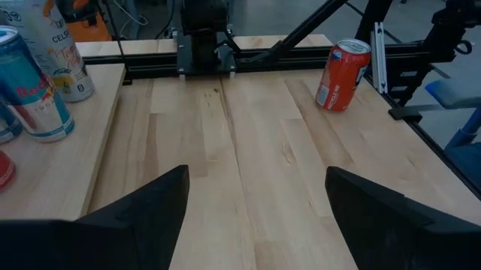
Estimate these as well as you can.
Please report the distance between the fingertips and the white can near (32, 15).
36.8 cm.
Please report the distance between the fingertips and the lid near (355, 46).
37.7 cm.
